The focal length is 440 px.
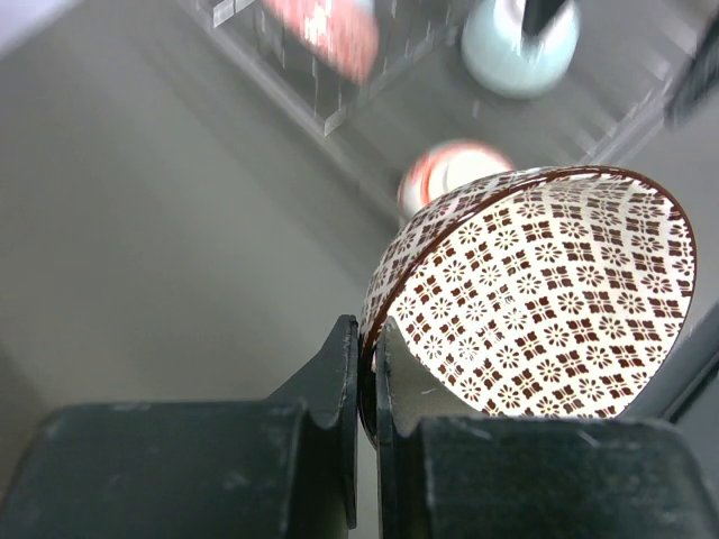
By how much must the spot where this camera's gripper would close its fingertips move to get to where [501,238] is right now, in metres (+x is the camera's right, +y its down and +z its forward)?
(0.049, -0.031, 0.012)

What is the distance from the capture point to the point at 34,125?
460 mm

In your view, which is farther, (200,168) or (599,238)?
(200,168)

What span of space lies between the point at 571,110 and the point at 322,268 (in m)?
0.32

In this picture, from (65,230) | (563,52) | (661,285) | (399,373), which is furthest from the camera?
(65,230)

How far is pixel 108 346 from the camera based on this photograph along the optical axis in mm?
408

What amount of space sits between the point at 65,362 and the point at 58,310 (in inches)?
1.98

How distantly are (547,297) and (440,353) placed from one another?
1.86 inches

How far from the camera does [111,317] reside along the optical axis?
1.360 feet

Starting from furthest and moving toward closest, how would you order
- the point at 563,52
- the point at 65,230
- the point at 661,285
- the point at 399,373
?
the point at 65,230, the point at 563,52, the point at 661,285, the point at 399,373

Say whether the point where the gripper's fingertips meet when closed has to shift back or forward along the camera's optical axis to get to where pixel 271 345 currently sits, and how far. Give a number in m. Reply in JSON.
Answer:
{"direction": "forward", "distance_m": 0.261}

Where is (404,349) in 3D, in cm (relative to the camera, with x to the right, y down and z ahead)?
(1.0, 2.0, 11.0)

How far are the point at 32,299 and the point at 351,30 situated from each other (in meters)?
0.39

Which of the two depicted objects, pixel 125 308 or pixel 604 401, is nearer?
pixel 604 401

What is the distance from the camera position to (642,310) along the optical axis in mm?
157

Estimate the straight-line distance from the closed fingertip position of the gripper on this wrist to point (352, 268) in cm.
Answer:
27.9

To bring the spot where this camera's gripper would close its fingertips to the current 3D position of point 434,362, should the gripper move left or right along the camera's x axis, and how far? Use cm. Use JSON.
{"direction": "right", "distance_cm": 2.6}

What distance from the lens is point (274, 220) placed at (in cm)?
43.8

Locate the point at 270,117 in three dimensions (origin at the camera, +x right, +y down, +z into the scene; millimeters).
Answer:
(-101, -162, 463)

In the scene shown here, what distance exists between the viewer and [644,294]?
155mm

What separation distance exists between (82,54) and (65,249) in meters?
0.23

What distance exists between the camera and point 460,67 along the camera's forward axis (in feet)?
1.57

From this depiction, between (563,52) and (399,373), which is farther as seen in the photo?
(563,52)

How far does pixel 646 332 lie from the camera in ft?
0.52

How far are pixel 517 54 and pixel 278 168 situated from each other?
10.03 inches

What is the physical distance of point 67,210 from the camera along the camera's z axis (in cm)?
43.8

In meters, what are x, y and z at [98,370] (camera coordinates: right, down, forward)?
(-0.248, 0.093, 0.404)
